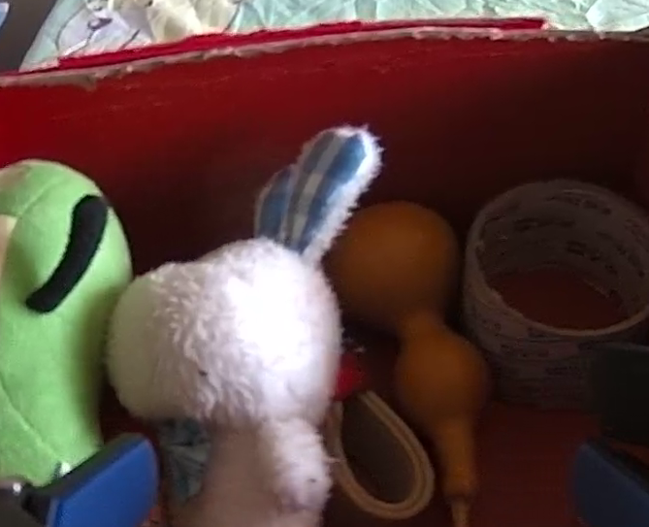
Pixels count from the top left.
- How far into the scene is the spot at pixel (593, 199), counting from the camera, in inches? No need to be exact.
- around 11 in
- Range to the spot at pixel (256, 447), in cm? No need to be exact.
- around 20 cm
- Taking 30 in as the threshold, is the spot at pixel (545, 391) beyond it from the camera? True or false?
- false
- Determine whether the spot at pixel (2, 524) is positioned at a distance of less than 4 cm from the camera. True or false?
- false
